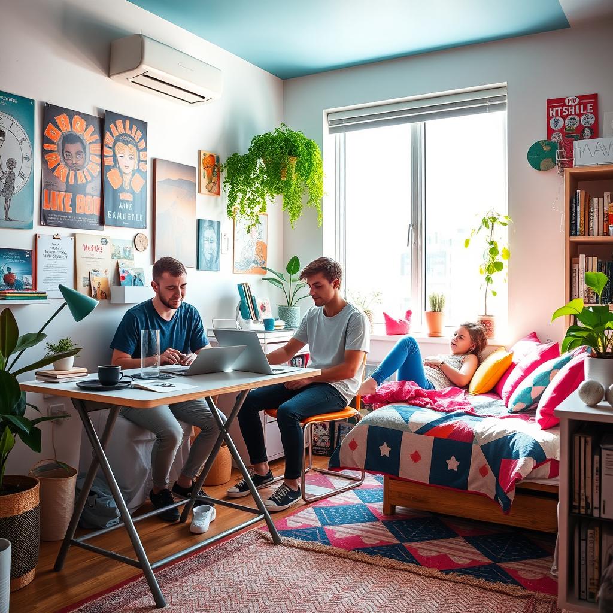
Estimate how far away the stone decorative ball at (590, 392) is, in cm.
206.6
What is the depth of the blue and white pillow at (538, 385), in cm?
304.7
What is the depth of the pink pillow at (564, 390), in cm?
270.7
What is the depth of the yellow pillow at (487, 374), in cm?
357.4
